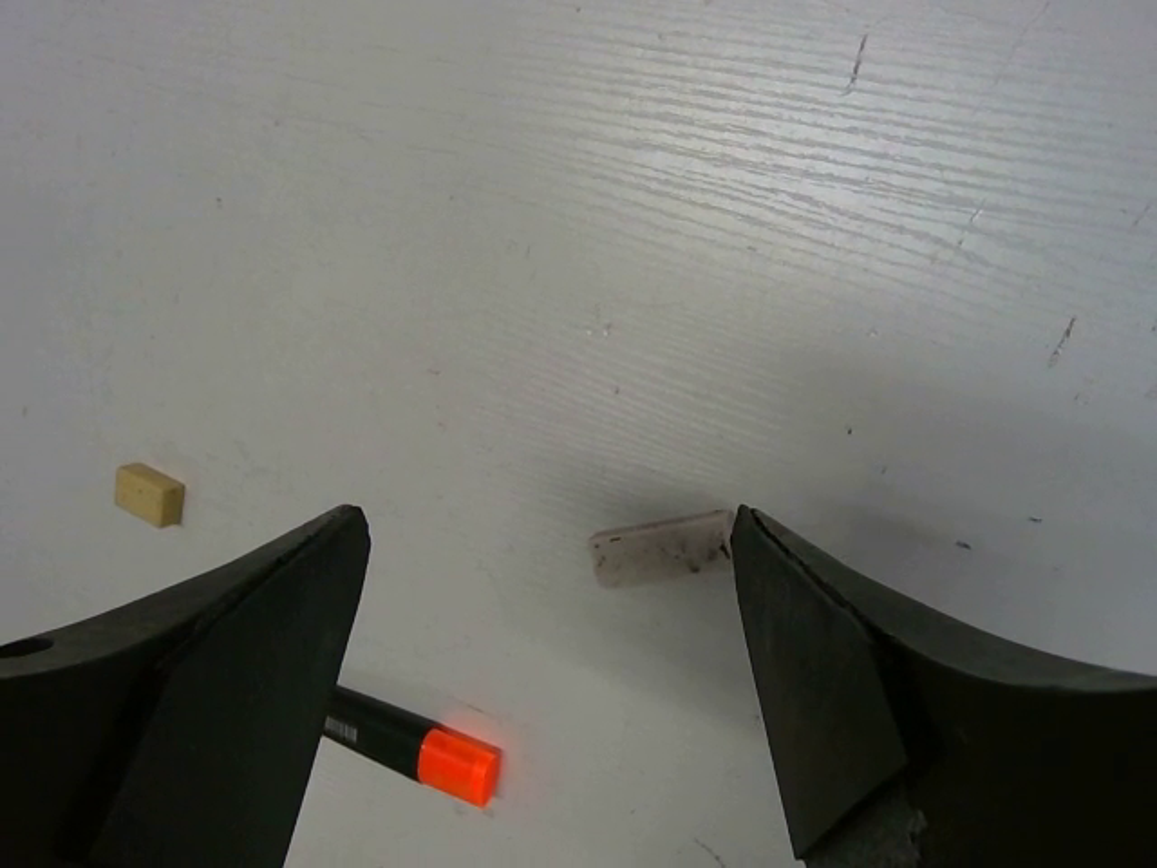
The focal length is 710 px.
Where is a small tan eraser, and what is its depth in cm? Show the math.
Position in the image: (150, 496)
Edge pixels: (116, 478), (182, 511)
Span in the image = √((182 - 116)² + (511 - 478)²) = 74 px
True span ≈ 3.7 cm
Distance = focal length · true span / span in the image = 710 · 3.7 / 74 = 35.5 cm
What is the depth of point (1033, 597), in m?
0.22
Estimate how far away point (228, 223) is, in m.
0.31
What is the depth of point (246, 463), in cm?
33.4
